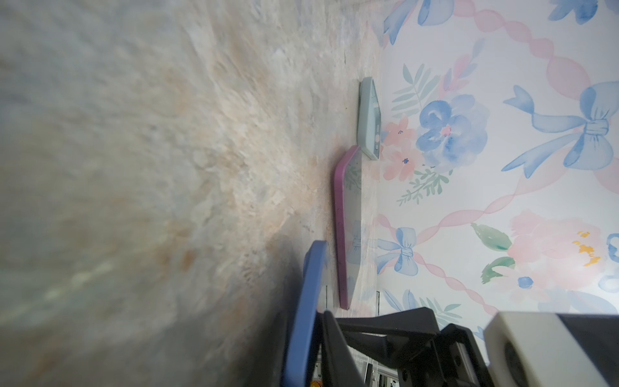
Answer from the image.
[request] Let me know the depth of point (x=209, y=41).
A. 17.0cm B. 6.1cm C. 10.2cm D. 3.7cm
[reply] B
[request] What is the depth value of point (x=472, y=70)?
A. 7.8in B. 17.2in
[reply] B
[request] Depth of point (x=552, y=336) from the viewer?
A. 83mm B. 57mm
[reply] A
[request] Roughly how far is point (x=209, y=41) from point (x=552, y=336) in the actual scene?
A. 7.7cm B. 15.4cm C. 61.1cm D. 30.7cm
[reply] B
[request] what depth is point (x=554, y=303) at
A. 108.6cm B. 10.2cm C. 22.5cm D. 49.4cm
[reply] D
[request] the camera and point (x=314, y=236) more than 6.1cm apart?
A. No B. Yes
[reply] B
